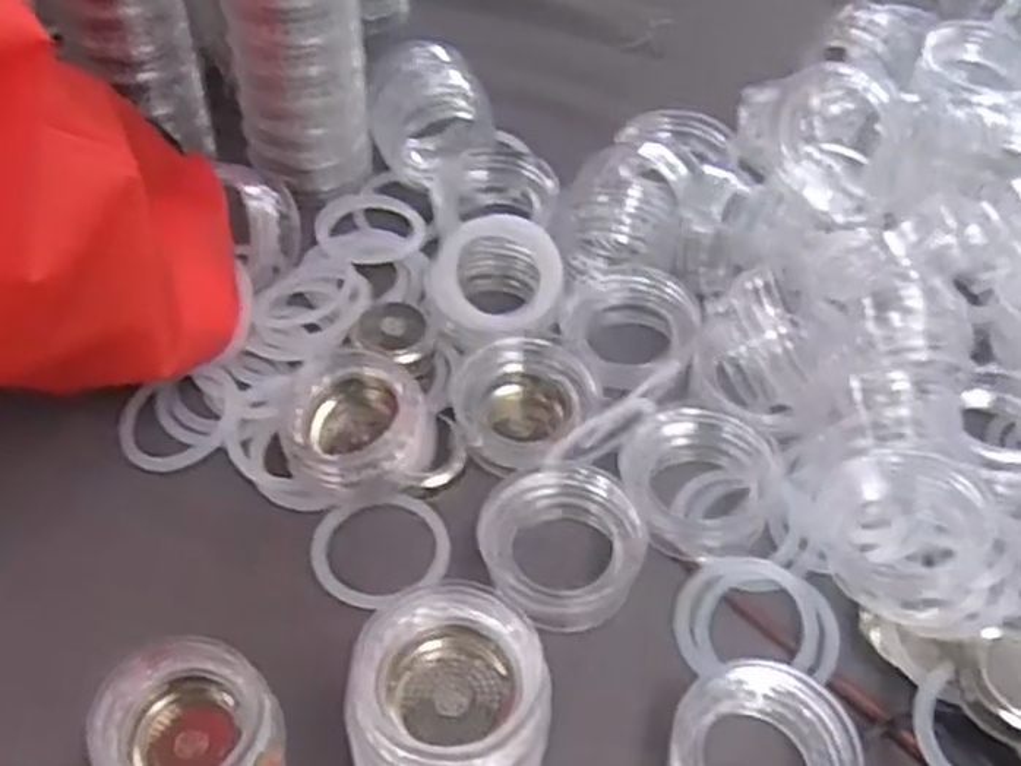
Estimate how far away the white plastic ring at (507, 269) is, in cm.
52.2
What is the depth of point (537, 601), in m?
0.435
